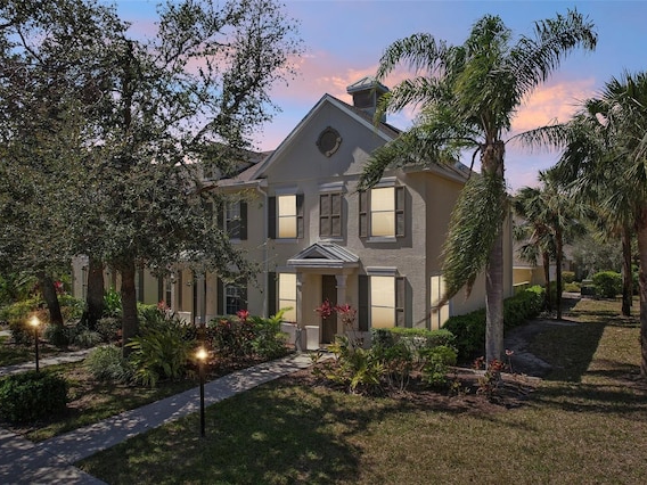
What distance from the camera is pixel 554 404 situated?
9.98 m

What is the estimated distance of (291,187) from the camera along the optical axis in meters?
17.0

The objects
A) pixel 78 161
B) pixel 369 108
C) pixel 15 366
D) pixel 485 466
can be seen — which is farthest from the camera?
pixel 369 108

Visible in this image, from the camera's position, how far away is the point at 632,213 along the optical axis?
11.2 metres

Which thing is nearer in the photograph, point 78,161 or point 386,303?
point 78,161

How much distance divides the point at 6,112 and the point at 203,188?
5412 mm

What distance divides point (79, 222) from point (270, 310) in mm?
9033

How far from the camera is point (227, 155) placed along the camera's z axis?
13729 millimetres

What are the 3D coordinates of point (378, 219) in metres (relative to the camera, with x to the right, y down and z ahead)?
(1.93, -0.81, 15.19)

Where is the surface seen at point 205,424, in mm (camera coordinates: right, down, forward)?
(-2491, 3841, 9267)

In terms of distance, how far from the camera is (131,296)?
13.7 m

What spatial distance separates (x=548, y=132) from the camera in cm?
1134

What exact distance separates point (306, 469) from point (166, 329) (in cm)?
859

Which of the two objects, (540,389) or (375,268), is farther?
(375,268)

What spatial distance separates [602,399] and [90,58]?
52.6 feet

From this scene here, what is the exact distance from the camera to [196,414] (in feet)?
32.0

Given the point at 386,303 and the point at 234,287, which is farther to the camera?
the point at 234,287

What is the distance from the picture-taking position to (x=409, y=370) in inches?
461

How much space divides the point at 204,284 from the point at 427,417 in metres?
12.3

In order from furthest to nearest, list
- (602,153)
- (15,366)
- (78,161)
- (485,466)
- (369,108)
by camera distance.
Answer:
1. (369,108)
2. (15,366)
3. (602,153)
4. (78,161)
5. (485,466)

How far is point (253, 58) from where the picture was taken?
14.4m

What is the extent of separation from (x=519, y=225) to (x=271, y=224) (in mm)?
20534

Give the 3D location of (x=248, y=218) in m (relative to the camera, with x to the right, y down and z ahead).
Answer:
(-3.11, -1.02, 18.29)
